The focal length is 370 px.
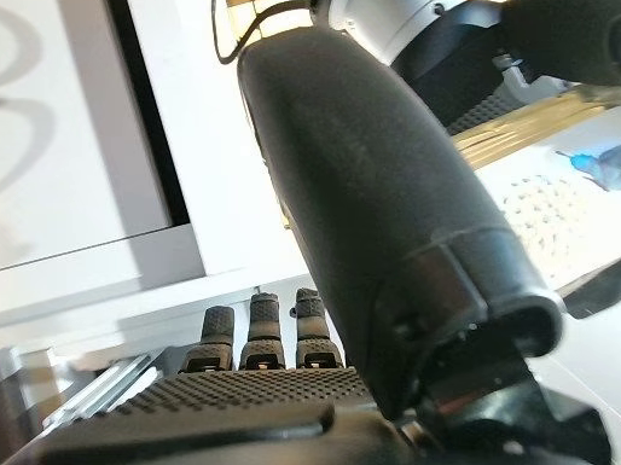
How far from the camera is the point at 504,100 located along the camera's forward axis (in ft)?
0.574

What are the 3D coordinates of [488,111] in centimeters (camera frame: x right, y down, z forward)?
(8.3, -5.7, 17.6)

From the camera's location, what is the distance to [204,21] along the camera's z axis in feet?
1.000

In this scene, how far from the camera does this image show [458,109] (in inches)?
7.07

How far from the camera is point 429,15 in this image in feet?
0.566

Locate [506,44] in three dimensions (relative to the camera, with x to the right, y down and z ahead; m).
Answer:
(0.090, -0.087, 0.174)

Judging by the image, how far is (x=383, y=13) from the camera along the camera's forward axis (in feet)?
0.587

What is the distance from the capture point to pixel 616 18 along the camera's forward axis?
0.119 m

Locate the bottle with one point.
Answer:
(587, 197)

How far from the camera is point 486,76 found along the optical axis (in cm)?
17.6

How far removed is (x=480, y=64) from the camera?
0.176 metres
